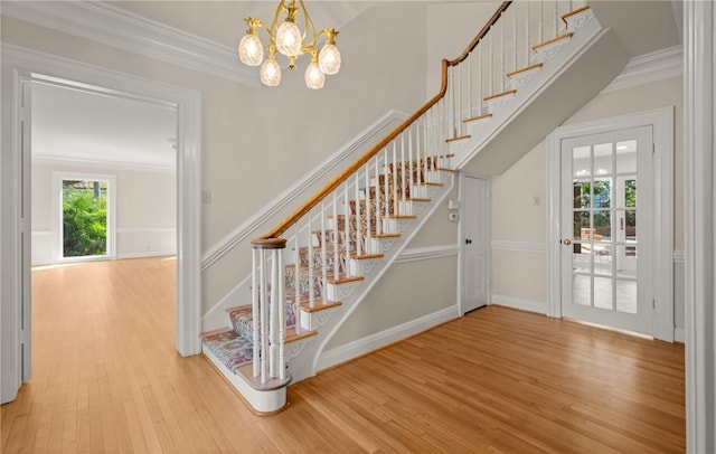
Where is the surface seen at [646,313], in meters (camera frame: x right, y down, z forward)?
(2.92, 0.88, 3.23)

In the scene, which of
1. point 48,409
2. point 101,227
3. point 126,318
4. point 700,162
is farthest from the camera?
point 101,227

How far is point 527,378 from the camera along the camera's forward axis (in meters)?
2.40

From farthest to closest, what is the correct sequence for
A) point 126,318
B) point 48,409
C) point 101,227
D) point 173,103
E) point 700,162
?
point 101,227, point 126,318, point 173,103, point 48,409, point 700,162

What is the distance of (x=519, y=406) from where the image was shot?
2.04 metres

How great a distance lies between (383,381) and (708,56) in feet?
7.63

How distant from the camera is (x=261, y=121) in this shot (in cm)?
323

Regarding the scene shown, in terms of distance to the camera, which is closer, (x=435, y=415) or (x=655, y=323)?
(x=435, y=415)

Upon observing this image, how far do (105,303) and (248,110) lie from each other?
3363mm

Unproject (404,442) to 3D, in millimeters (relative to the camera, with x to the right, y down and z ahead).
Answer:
(251, 1164, 1724)

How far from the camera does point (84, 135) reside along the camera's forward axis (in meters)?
5.79

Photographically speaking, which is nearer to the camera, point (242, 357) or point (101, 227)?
point (242, 357)

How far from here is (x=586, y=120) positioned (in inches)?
140

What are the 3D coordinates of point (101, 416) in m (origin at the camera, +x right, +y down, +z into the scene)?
(-1.56, 1.15, 1.94)

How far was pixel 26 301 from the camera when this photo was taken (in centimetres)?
222

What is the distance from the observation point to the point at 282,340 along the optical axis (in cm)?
212

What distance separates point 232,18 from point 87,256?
832 centimetres

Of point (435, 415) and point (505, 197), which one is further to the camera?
point (505, 197)

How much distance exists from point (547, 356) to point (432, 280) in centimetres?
124

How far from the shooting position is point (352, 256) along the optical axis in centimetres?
266

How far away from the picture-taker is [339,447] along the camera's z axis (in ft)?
5.55

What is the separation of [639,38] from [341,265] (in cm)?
321

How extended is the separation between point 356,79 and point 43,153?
7.58 metres
